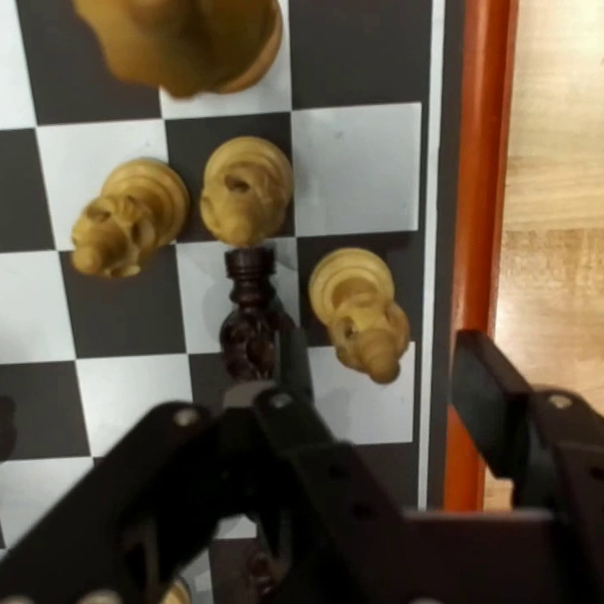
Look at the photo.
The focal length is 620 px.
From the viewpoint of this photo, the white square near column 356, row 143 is 195 mm away.
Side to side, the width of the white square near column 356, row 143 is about 40 mm.
